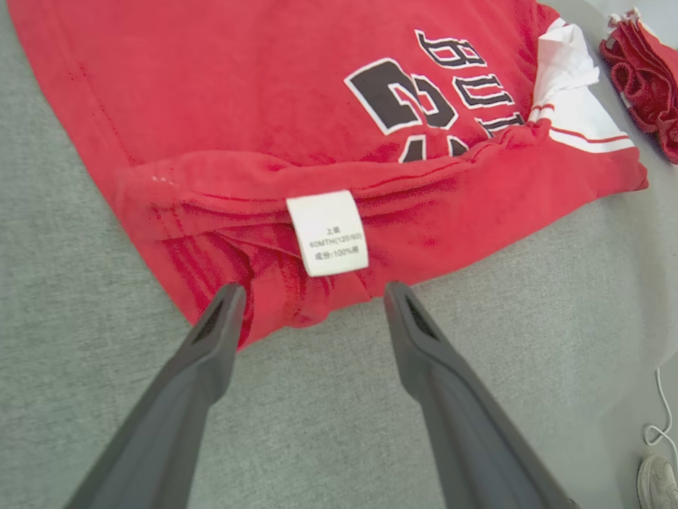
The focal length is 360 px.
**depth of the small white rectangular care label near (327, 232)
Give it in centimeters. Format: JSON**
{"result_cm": 12.6}

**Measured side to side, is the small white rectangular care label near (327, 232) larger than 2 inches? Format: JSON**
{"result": false}

